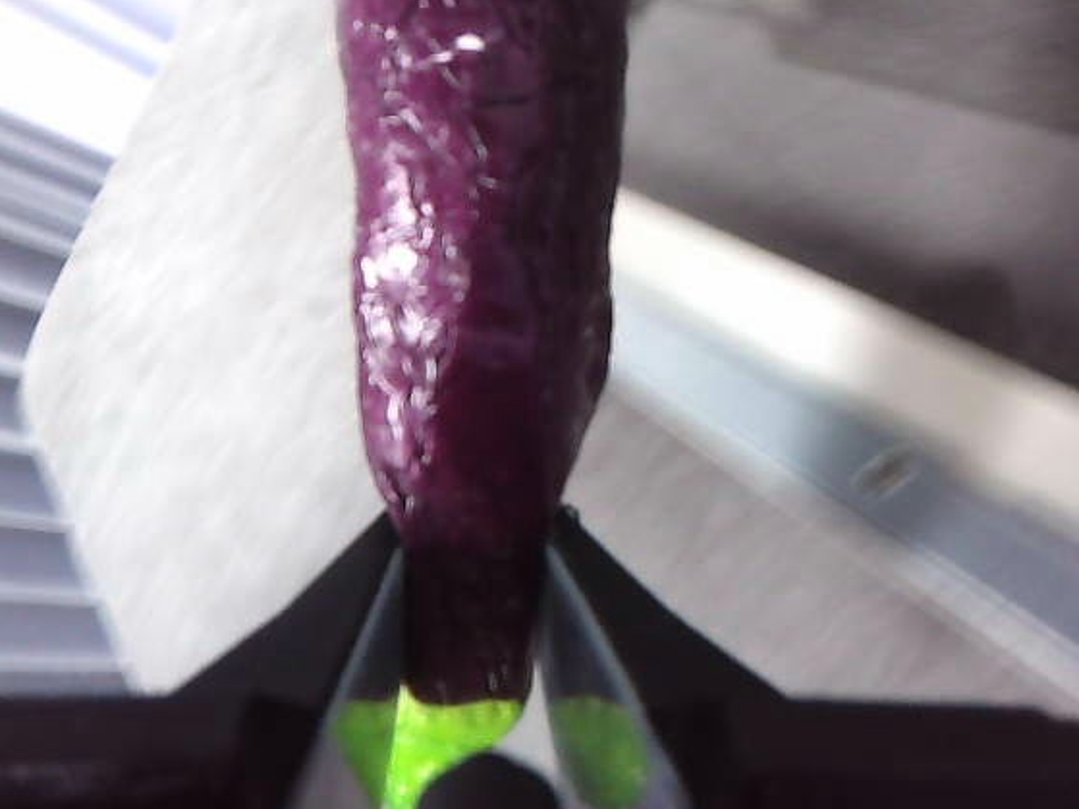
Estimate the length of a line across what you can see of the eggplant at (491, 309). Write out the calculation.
Actual size ≈ 3.1 cm
Endpoints: (354, 309), (610, 309)
Apparent size = 610 - 354 = 256 px
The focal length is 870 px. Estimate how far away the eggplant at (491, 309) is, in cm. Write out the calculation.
Distance from the camera = focal length * actual size / apparent size = 870 * 3.1 / 256 = 10.5 cm
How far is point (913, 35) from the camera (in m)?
0.233
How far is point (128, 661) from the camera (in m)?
0.427
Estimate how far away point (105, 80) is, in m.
1.160
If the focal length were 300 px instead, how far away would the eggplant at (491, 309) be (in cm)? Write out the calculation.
Distance from the camera = focal length * actual size / apparent size = 300 * 3.1 / 256 = 3.6 cm
